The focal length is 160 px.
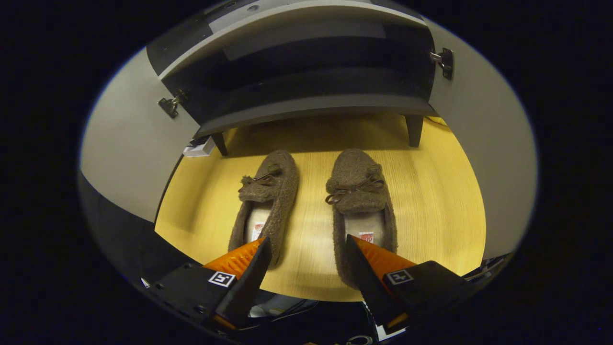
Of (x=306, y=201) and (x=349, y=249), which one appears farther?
(x=306, y=201)

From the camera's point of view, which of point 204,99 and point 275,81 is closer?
point 204,99

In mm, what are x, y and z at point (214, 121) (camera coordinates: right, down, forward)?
(-204, -136, 272)

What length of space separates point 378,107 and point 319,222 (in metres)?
0.218

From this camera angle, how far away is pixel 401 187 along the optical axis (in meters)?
0.229

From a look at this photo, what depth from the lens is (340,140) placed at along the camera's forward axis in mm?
317

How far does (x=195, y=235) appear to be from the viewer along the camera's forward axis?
0.264 meters

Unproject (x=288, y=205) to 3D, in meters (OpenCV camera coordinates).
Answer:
(-0.029, 0.052, 0.227)

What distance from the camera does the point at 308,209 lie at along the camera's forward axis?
25.1 cm

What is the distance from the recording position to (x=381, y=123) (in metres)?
0.319

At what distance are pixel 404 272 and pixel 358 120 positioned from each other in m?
0.364

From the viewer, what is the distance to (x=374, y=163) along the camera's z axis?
21.6 cm

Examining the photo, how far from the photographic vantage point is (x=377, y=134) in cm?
30.3

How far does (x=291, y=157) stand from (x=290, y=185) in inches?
2.36

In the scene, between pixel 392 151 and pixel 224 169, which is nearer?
pixel 392 151

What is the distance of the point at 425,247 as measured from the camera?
0.534 ft

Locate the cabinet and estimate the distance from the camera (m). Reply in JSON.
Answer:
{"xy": [306, 95], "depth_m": 0.232}

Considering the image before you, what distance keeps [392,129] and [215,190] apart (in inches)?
17.88
